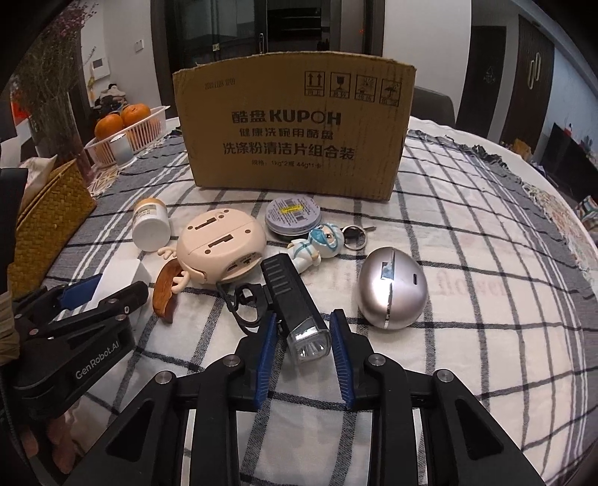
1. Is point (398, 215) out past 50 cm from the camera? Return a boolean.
False
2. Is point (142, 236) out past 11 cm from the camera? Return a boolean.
True
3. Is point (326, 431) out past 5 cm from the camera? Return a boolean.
True
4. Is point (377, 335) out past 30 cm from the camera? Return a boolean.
False
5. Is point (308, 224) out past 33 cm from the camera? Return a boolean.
False
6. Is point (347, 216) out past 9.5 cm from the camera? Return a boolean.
True
